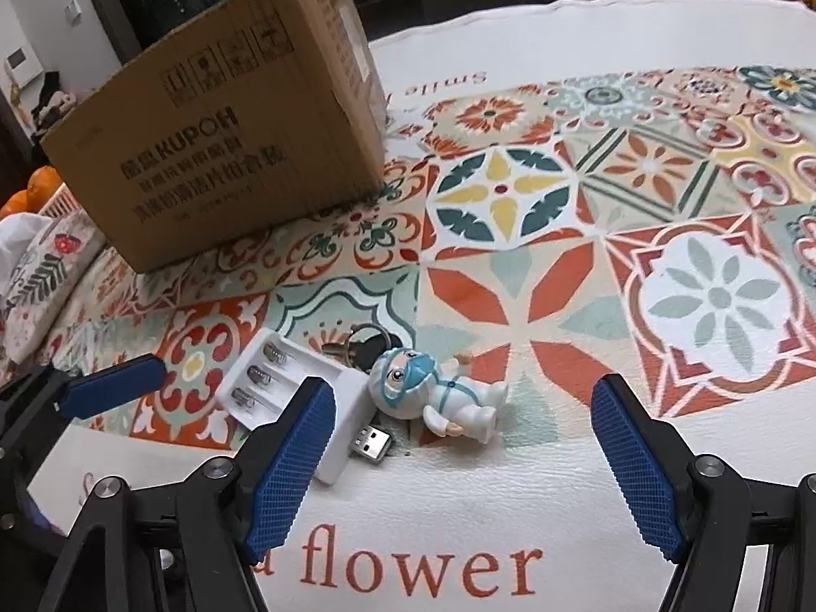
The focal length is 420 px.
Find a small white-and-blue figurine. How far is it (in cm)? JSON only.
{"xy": [406, 384], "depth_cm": 14.0}
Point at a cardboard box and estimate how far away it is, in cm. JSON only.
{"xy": [250, 119], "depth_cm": 20.5}
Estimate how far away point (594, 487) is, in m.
0.123
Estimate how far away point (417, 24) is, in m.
2.809
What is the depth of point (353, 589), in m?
0.113
